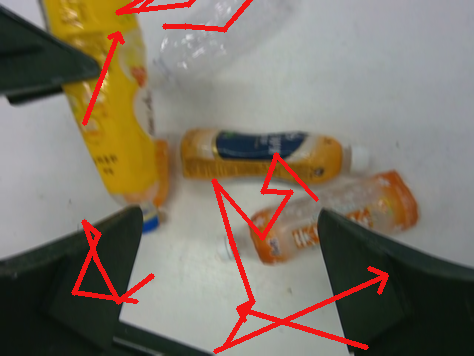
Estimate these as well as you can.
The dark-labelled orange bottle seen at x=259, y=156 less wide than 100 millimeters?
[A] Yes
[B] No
[A]

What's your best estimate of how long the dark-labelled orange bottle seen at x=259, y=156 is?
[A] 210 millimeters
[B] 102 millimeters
[A]

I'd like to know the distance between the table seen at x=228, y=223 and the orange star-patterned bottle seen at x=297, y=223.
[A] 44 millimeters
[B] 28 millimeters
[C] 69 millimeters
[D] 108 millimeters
[D]

